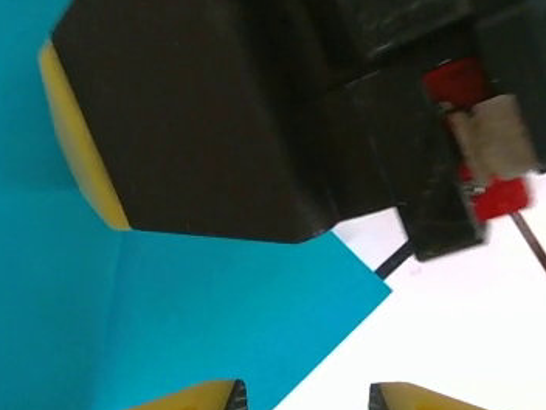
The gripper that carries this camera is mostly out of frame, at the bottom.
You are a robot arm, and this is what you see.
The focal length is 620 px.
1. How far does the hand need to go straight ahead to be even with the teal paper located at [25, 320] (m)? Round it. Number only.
0.04
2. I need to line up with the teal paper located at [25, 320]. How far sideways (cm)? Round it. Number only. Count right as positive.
-6
